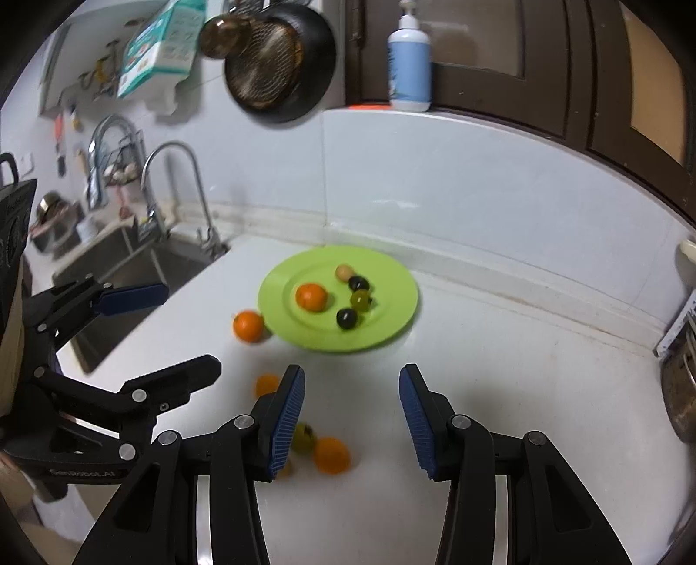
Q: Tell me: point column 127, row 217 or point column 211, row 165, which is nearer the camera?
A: Point column 211, row 165.
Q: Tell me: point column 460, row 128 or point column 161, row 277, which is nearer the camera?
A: Point column 460, row 128.
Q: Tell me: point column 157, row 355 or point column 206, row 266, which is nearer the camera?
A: Point column 157, row 355.
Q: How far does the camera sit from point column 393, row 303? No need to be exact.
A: 35 centimetres.
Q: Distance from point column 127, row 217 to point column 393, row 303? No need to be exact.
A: 109 centimetres.
